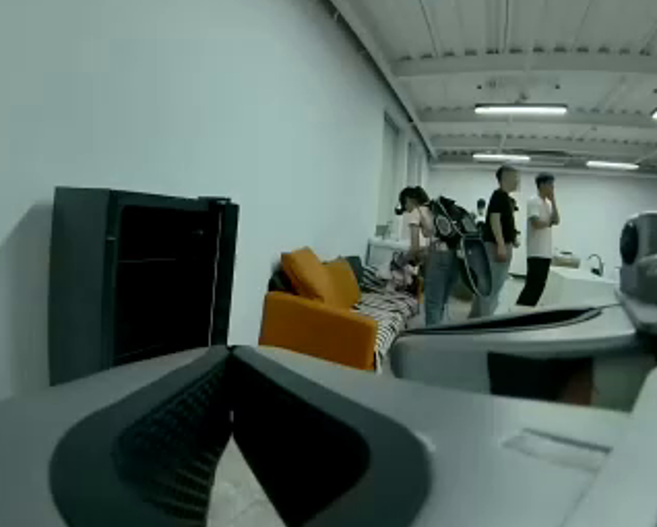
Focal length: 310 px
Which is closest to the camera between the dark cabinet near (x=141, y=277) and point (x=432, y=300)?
The dark cabinet near (x=141, y=277).
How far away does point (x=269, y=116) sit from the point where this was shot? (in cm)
Around 158.9 centimeters.
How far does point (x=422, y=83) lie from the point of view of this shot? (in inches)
Around 145.5 inches.
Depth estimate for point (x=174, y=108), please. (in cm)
Around 101.7 centimeters.
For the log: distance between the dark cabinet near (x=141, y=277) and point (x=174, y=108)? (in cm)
Around 68.4 centimeters.
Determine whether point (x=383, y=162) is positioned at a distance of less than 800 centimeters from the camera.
Yes.
